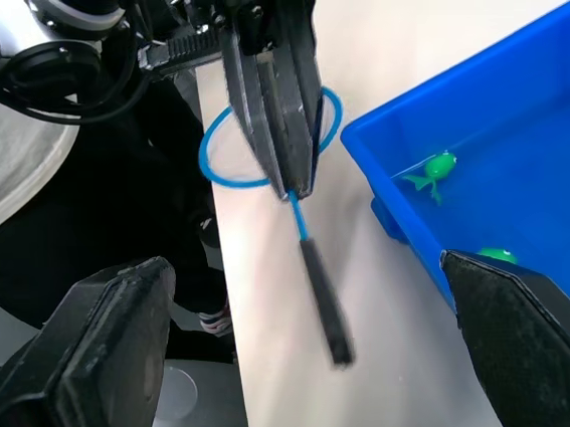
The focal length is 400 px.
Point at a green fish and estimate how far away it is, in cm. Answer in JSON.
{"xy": [439, 166], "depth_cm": 27.4}
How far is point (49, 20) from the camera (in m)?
0.24
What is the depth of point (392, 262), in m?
0.28
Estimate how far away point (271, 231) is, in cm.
35.6
